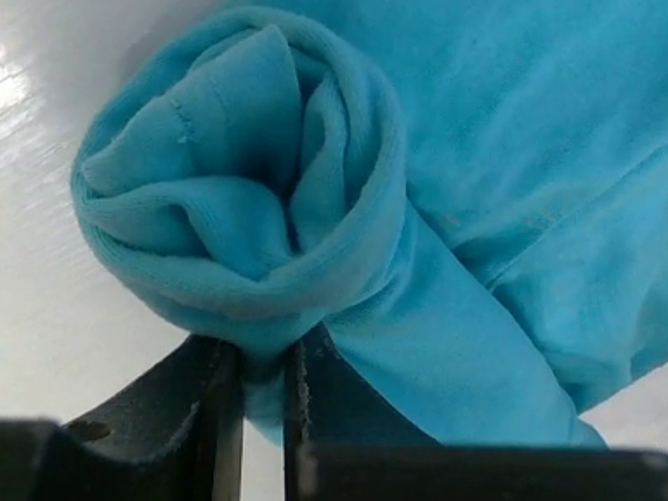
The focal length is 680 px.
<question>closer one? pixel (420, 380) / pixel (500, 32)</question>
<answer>pixel (500, 32)</answer>
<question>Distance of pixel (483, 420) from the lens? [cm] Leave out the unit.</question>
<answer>18.4</answer>
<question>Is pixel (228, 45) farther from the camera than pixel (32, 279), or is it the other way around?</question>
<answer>pixel (32, 279)</answer>
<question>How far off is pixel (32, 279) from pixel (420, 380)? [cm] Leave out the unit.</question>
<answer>9.5</answer>
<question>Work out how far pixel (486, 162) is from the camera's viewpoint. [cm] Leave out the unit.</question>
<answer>15.0</answer>
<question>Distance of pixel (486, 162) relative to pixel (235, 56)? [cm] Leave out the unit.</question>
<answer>6.5</answer>
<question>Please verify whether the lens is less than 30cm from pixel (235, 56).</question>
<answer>Yes</answer>
